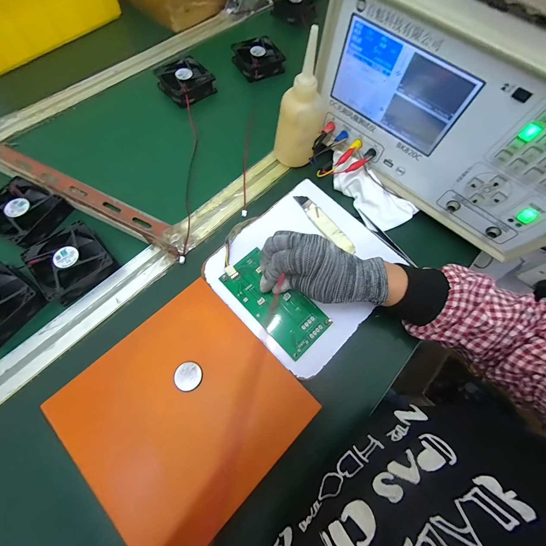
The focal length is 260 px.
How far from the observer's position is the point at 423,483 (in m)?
0.191

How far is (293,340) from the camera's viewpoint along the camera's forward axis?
0.983 ft

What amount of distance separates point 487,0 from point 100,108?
21.14 inches

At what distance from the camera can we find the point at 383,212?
377mm

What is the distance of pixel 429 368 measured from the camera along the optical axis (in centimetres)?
81.0

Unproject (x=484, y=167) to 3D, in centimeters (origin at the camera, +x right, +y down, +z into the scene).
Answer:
(24.3, -12.1, 29.5)

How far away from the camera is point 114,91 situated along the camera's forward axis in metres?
0.450

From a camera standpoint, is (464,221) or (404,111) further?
(464,221)

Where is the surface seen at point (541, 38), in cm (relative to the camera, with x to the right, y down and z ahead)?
(24.1, -21.0, 23.1)

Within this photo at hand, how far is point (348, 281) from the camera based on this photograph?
0.868 ft

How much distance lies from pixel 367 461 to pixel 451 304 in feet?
0.578

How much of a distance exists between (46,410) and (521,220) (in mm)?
553

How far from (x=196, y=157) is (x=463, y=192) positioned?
448 millimetres

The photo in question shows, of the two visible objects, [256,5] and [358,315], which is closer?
[358,315]

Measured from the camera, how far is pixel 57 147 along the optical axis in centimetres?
40.8

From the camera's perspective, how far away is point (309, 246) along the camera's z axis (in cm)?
25.8

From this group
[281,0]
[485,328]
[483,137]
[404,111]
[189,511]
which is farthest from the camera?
[281,0]

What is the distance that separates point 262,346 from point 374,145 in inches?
12.51

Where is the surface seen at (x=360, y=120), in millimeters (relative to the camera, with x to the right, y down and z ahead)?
(121, -211, 357)

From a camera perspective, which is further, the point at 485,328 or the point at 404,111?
the point at 404,111

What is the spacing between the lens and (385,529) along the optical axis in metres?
0.181

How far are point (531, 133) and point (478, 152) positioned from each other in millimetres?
135

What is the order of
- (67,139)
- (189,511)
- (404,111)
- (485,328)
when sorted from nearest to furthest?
(189,511) → (485,328) → (404,111) → (67,139)
